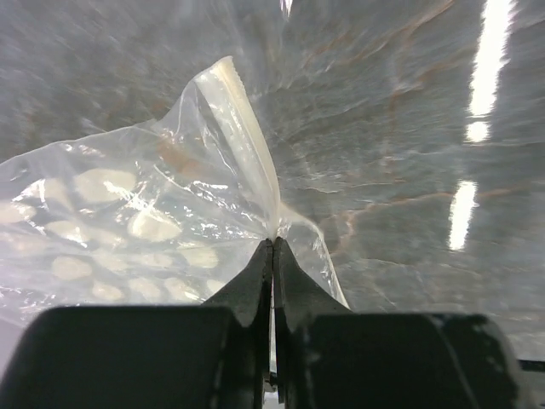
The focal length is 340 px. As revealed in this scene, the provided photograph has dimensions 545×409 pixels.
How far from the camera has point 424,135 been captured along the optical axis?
5.84 inches

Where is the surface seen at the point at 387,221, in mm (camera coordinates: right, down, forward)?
(62, 8, 187)

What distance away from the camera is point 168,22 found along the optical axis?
133 millimetres

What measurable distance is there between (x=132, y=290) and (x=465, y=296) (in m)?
0.26

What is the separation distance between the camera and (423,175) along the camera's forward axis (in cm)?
16.3

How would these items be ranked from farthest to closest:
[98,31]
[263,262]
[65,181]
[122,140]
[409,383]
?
[65,181] > [122,140] > [98,31] > [263,262] > [409,383]

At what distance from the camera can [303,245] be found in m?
0.21

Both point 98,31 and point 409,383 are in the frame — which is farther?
point 98,31

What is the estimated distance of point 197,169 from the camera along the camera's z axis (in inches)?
7.27

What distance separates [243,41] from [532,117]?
0.12 m

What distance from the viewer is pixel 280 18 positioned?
0.13 metres

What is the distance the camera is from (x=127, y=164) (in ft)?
0.63

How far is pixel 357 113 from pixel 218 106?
0.06 metres

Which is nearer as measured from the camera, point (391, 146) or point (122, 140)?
point (391, 146)

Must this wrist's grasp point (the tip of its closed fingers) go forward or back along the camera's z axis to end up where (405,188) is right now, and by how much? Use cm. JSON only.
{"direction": "forward", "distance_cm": 2.0}

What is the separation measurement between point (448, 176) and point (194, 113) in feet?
0.41

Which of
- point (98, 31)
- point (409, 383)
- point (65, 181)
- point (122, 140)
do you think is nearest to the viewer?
point (409, 383)

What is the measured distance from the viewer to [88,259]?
0.26 meters

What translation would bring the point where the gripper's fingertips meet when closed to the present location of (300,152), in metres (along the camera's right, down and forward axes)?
(0.013, -0.045, 0.017)

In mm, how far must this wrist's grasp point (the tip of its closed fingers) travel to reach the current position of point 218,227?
73

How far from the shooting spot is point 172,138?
0.17m

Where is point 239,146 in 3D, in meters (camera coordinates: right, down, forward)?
(-0.019, -0.030, 0.167)

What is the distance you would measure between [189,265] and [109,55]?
0.15 metres

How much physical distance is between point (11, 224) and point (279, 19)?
0.25 meters

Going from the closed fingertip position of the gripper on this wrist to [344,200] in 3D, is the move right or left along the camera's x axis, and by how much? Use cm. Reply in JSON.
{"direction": "right", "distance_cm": 3.8}

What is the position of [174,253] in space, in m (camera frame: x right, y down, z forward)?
(-0.073, 0.034, 0.237)

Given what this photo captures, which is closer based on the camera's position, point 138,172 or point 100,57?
point 100,57
